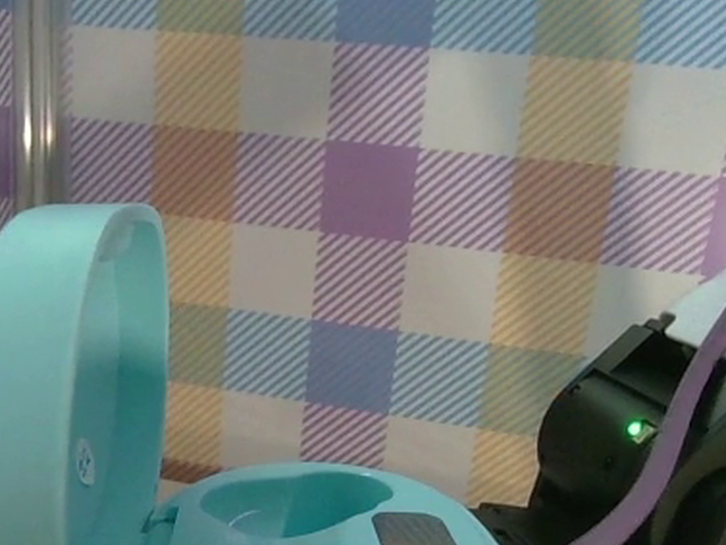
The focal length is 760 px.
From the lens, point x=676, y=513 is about 22 cm away.
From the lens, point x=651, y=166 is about 69 cm away.
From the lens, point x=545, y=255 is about 72 cm away.
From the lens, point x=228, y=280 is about 77 cm away.
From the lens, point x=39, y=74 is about 74 cm away.
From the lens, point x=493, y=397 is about 74 cm away.
